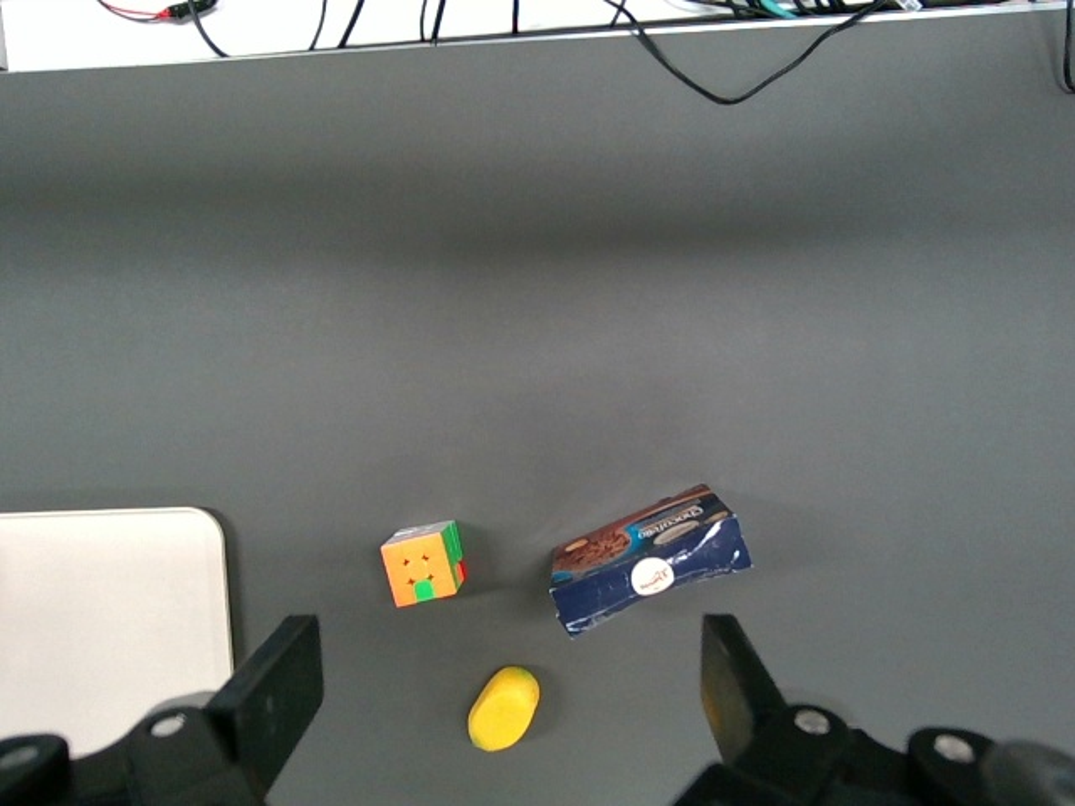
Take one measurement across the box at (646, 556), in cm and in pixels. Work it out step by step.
Actual span ≈ 15.3 cm
Edge pixels: (551, 594), (737, 521)
Span in pixels = sqrt((737 - 551)^2 + (594 - 521)^2) = 200 px
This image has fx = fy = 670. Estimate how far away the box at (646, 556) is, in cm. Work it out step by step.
Depth = focal length * actual span / span in pixels = 670 * 15.3 / 200 = 51.3 cm
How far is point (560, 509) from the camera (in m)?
0.62
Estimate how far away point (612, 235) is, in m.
0.61
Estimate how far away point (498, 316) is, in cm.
61.7
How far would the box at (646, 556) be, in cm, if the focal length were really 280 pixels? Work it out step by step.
Depth = focal length * actual span / span in pixels = 280 * 15.3 / 200 = 21.4 cm
